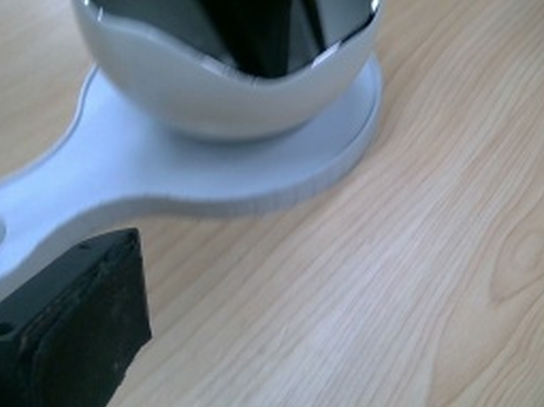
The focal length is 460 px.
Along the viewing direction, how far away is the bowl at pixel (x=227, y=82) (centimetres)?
17.5 centimeters
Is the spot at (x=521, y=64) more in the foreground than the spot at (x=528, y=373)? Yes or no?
no
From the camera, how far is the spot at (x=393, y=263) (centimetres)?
20.4 centimeters
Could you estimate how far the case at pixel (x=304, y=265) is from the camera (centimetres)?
No case in view, so I can't say.
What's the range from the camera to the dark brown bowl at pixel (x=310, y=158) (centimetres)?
I can't tell, because I don't see any dark brown bowl.
